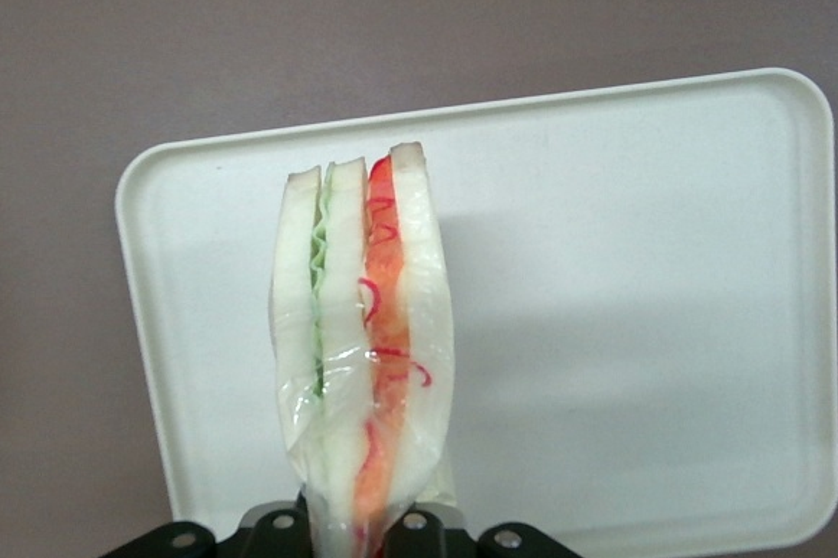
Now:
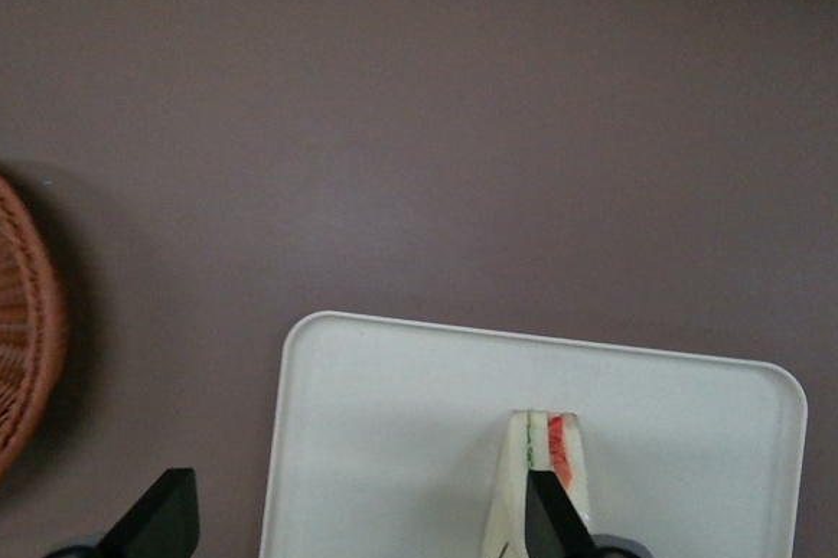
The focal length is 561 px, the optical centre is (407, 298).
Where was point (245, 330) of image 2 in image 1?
[62, 199]
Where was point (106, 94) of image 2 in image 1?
out of view
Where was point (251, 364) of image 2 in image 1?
[83, 241]
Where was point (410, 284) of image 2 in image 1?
[265, 78]
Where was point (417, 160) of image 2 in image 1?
out of view
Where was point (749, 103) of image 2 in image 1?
out of view
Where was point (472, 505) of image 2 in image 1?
hidden
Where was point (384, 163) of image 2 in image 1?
out of view
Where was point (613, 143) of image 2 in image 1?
out of view
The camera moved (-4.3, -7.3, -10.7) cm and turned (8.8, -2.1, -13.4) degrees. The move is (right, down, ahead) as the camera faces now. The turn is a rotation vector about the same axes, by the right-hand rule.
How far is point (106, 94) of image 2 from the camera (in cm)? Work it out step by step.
Match in image 1: out of view, so can't triangulate
Depth by eye ≈ 43.7 cm
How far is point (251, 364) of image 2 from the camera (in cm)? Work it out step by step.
Match in image 1: (83, 241)
Lens distortion: small
Corrected for the turn = (83, 241) rotated by (-8.8, 2.1, 13.4) degrees = (125, 258)
Shift in x = 125 - 251 = -126 px
Pixels from centre = 125 - 407 = -282 px
Depth = (focal length × move right - pixels from centre × move ahead) / shift = (561 × (-4.3) - (-282) × (-10.7)) / (-126) = (-2412.3 - 3017.4) / (-126) = -5429.7 / (-126) = 43.1 cm
